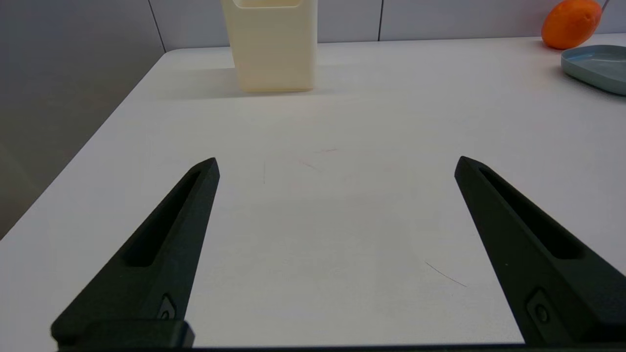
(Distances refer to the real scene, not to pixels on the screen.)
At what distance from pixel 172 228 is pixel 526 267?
0.093 metres

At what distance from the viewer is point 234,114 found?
39.5 cm

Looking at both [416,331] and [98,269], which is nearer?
[416,331]

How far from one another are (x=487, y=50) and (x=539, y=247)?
1.902 ft

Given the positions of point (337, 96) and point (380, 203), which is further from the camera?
point (337, 96)

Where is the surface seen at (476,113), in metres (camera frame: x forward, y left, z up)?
(0.387, -0.195, 0.083)

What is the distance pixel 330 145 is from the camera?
34.2 cm

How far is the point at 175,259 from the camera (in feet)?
0.259

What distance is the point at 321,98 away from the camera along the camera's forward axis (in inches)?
16.72

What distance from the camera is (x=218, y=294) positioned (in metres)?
0.215

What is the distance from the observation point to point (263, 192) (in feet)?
0.949

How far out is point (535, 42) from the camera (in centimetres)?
57.6

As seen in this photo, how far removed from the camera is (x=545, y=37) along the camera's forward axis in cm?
54.1

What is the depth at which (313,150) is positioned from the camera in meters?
0.335

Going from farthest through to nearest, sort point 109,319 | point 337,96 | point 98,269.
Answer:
point 337,96 > point 98,269 > point 109,319

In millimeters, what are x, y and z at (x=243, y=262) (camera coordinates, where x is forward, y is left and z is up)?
(234, 55, -61)

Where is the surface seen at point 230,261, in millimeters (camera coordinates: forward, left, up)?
(234, 65, -60)

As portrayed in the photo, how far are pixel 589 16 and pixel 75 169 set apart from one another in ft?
2.431

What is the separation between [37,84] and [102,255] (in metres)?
0.551

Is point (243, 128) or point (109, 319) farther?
point (243, 128)

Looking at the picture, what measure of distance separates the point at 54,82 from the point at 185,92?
0.342 m

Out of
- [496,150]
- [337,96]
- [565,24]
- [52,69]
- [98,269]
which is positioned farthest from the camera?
[52,69]
